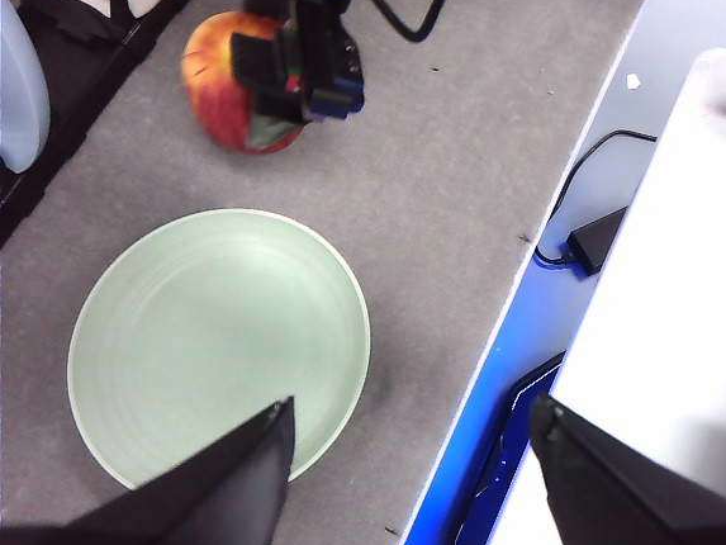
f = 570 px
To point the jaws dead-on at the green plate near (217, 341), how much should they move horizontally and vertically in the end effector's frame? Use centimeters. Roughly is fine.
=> Left: 14 cm / down: 10 cm
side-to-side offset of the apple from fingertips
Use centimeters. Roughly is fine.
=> Left: 12 cm
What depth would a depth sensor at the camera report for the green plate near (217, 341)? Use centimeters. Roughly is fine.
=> 40 cm
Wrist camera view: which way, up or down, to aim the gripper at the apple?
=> Up
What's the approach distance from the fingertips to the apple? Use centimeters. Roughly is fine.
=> 29 cm
